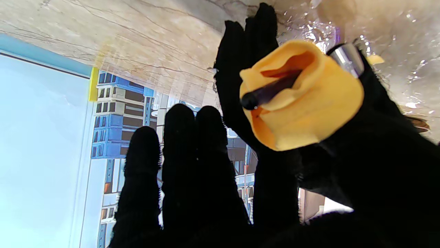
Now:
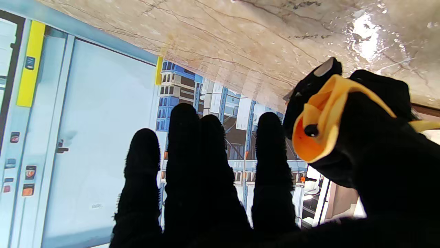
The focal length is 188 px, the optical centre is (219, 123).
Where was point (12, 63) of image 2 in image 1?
out of view
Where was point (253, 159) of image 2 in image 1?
hidden
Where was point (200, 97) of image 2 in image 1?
[151, 113]
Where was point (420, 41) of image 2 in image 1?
[388, 38]
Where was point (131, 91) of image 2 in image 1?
[53, 111]
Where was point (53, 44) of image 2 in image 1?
out of view
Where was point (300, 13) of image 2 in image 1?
[246, 1]
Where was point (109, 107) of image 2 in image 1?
[18, 134]
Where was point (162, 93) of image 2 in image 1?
[99, 111]
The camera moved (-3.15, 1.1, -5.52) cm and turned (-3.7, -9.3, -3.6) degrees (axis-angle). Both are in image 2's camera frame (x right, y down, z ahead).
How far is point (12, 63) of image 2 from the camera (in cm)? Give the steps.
Match in image 1: out of view, so can't triangulate
Estimated depth ≈ 28.7 cm
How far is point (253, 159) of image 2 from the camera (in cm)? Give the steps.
Match in image 1: hidden, so can't triangulate
Estimated depth ≈ 71.4 cm
